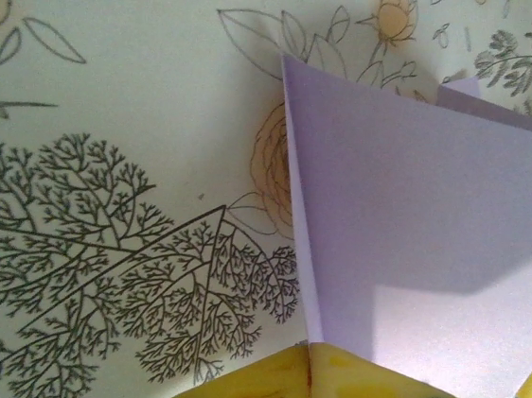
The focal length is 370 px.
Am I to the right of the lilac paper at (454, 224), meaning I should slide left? no
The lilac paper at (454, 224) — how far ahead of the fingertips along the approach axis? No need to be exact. 3 cm
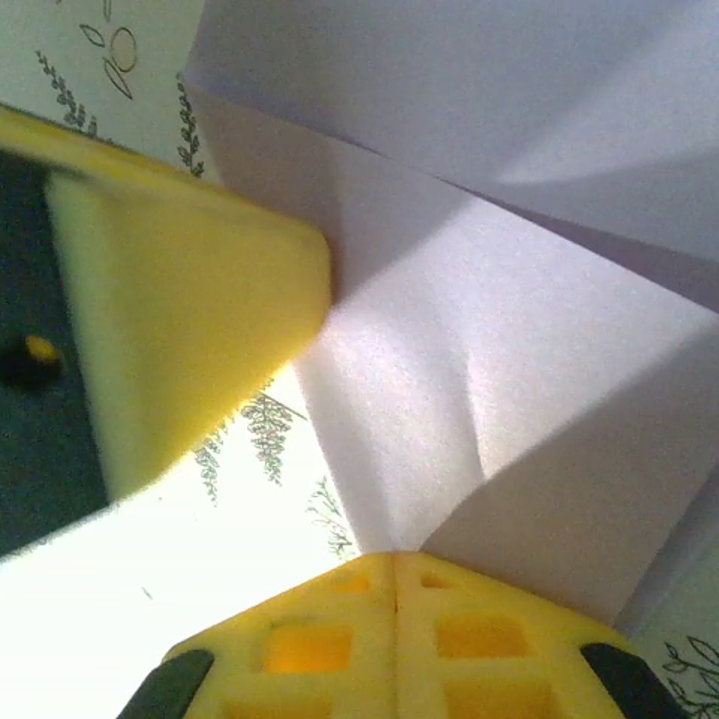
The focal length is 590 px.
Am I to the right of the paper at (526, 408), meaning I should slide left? no
